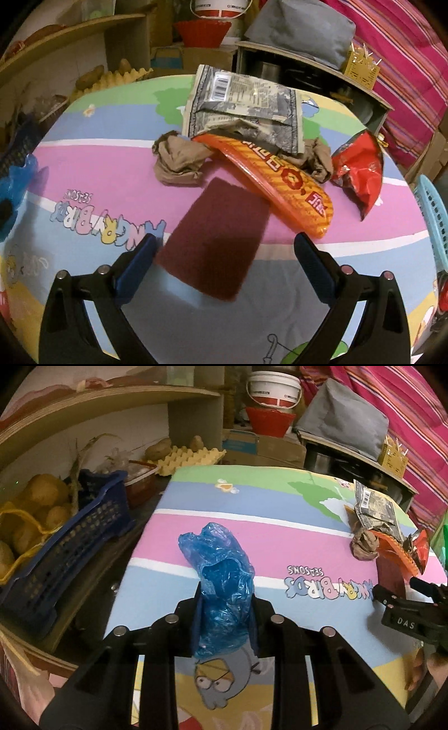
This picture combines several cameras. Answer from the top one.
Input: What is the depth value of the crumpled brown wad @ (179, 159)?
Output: Depth: 13.0 centimetres.
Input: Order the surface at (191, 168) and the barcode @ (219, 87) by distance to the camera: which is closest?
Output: The surface at (191, 168) is nearer the lens.
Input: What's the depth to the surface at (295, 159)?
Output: The camera is 14.9 centimetres from the surface at (295, 159).
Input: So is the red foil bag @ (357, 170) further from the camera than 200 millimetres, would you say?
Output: no
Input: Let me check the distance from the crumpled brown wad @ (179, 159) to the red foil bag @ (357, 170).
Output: roughly 17.5 centimetres
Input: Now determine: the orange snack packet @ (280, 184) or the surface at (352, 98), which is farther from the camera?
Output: The surface at (352, 98) is the farther one.
